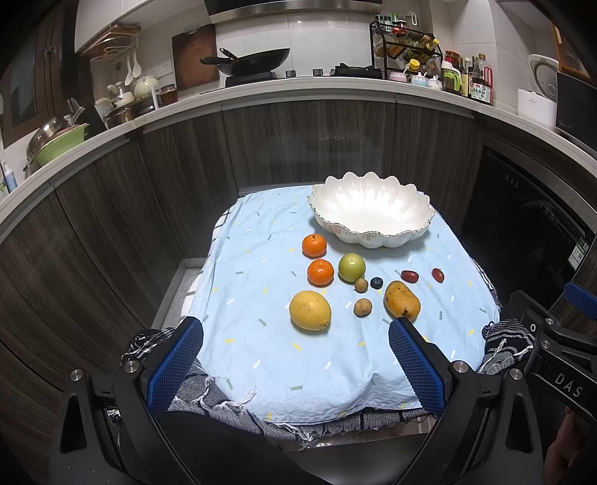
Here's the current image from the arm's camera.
If you pan a magnifier downward starting at the photo's top edge, which of the lemon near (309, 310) or the wok does it pass over first?
Answer: the wok
Would `dist(the green apple) < dist(the wok)` evaluate to true, with dist measured from the camera?
Answer: yes
